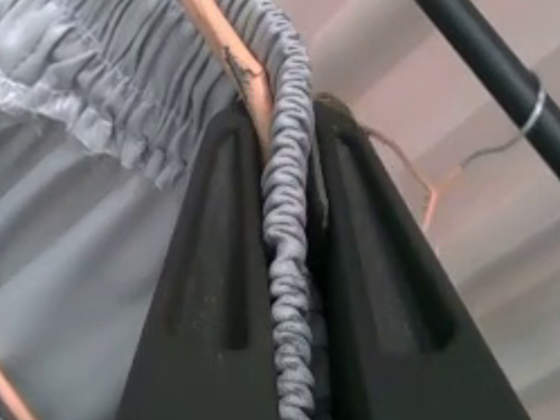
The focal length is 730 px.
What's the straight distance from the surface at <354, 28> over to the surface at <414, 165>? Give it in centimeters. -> 25.4cm
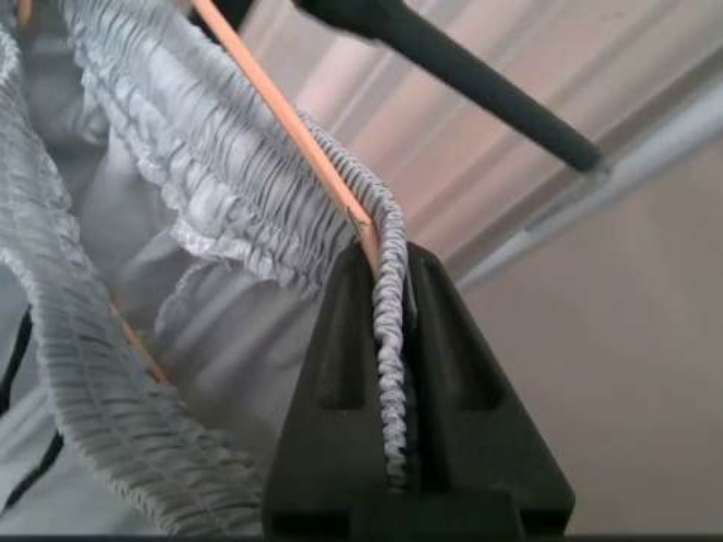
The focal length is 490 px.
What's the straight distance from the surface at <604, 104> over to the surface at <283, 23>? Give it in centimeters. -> 81.7cm
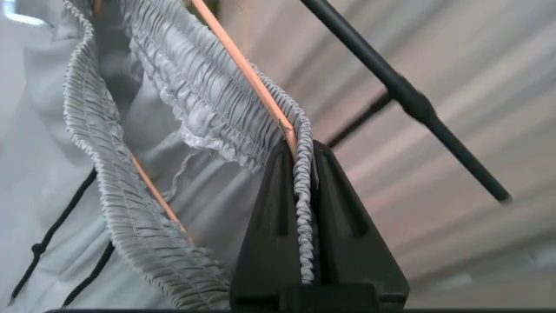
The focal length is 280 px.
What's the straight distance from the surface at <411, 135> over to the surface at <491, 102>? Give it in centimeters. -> 29.8cm
